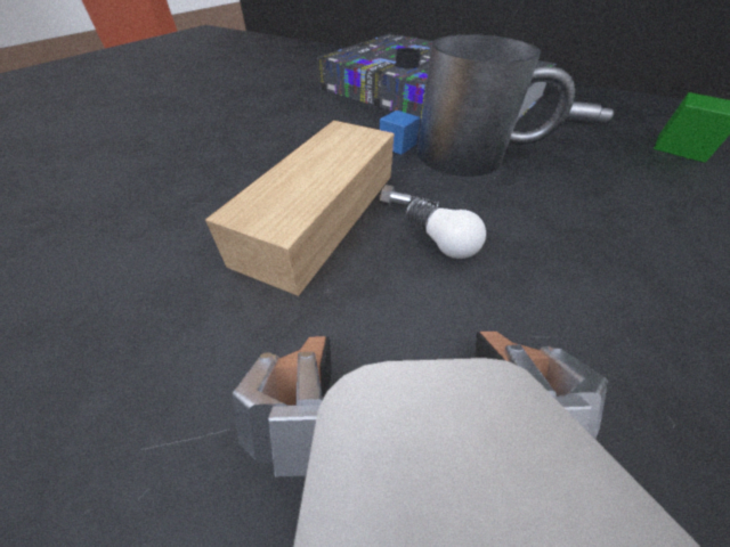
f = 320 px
I want to know how far the bolt at column 398, row 197 is from the camera. 22.4 centimeters
Give the depth of the nut at column 407, row 58 relative to the camera. 33.6 centimeters
Which is the far one, the cube at column 402, row 130 or the block at column 303, row 205? the cube
From where this photo was taken, how far away is the plug at column 589, row 113? 32.2 centimeters
Find the distance between the mug at column 481, row 101 and the bolt at column 398, row 197. 8.6 centimeters
